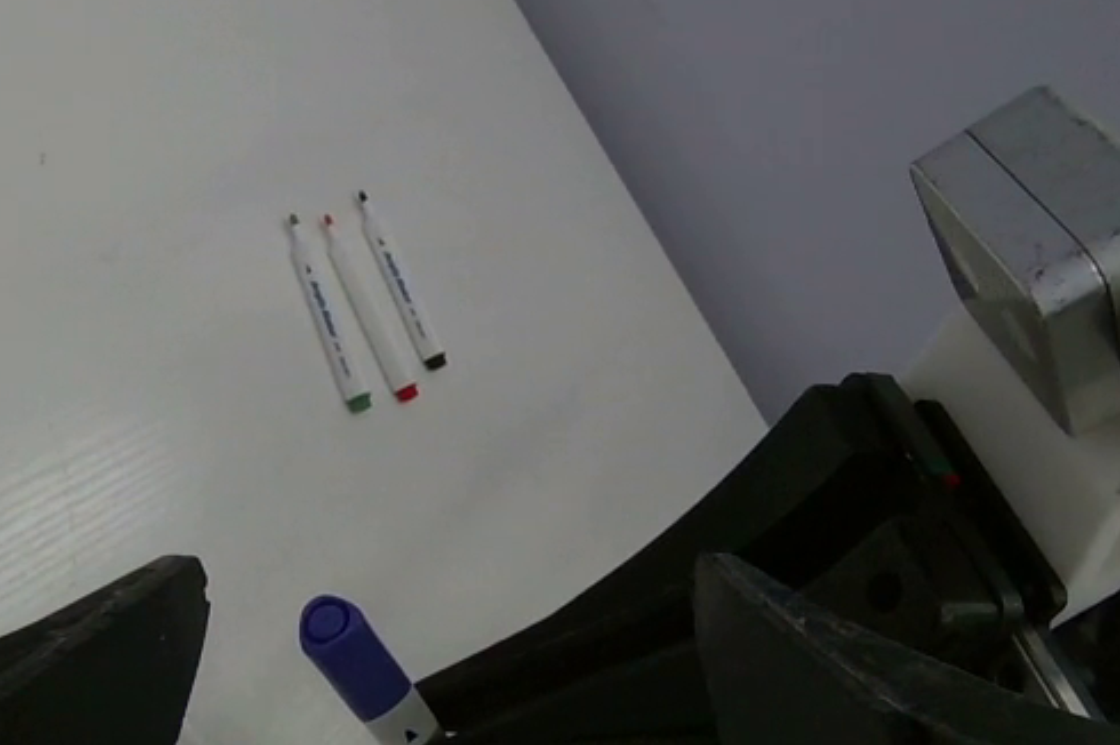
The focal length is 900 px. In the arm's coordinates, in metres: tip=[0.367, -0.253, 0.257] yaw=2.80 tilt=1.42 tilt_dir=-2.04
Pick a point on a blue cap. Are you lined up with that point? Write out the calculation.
Blue cap: at (346, 650)
Spot straight below the gripper: (355, 609)
Offset right in the picture ~ 0.000 m
Offset up in the picture ~ -0.007 m
Picture right, in the arm's axes = (cos(yaw), sin(yaw)) = (cos(2.80), sin(2.80)) = (-0.942, 0.335)
Picture up, in the arm's axes = (-sin(yaw), cos(yaw)) = (-0.335, -0.942)
Move = offset right * picture right + offset up * picture up = 0.000 * (-0.942, 0.335) + (-0.007) * (-0.335, -0.942) = (0.002, 0.007) m
New position = tip + move = (0.367, -0.253) + (0.002, 0.007) = (0.369, -0.246) m
Distance to move = sqrt(0.002**2 + 0.007**2) = 0.007 m
Lined up (within 0.02 m)? 0.007 < 0.02, so yes
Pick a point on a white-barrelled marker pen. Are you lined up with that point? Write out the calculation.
White-barrelled marker pen: at (396, 275)
Spot straight below the gripper: (355, 609)
Offset right in the picture ~ 0.134 m
Offset up in the picture ~ 0.279 m
Picture right, in the arm's axes = (cos(yaw), sin(yaw)) = (cos(2.80), sin(2.80)) = (-0.942, 0.335)
Picture up, in the arm's axes = (-sin(yaw), cos(yaw)) = (-0.335, -0.942)
Move = offset right * picture right + offset up * picture up = 0.134 * (-0.942, 0.335) + 0.279 * (-0.335, -0.942) = (-0.220, -0.218) m
New position = tip + move = (0.367, -0.253) + (-0.220, -0.218) = (0.147, -0.471) m
Distance to move = sqrt((-0.220)**2 + (-0.218)**2) = 0.310 m
Lined up (within 0.02 m)? 0.310 >= 0.02, so no
